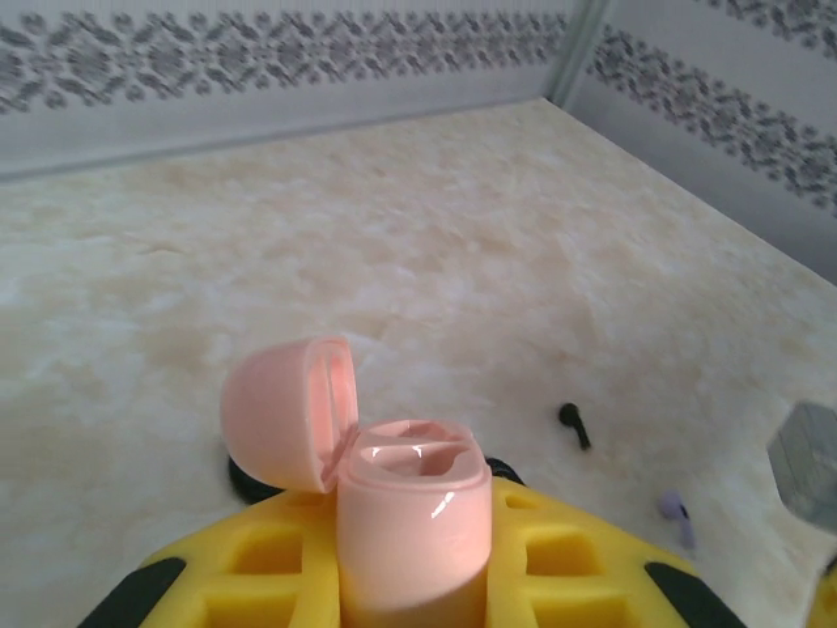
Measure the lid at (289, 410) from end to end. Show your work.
Real size ≈ 2.0 cm
Edge pixels: (289, 344), (289, 488)
Size in pixels = 488 - 344 = 144 px
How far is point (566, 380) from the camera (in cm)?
37.4
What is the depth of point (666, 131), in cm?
70.6
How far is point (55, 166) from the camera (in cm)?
43.4
